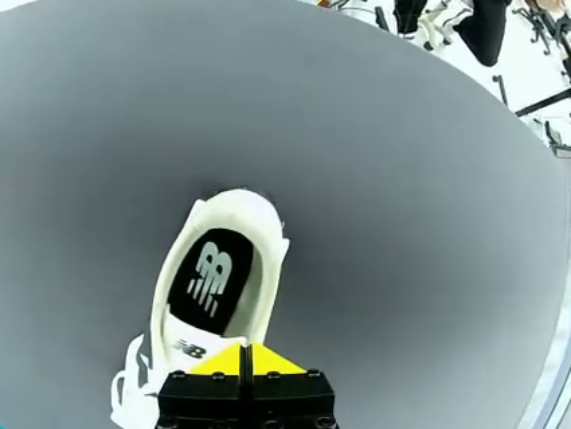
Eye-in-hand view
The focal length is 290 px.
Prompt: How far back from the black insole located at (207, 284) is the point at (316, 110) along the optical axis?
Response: ~7.3 centimetres.

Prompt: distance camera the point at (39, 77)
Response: ~22.4 centimetres.

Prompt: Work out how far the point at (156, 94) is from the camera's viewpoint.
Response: ~25.4 centimetres.

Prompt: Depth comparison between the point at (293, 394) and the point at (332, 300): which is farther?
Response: The point at (332, 300).

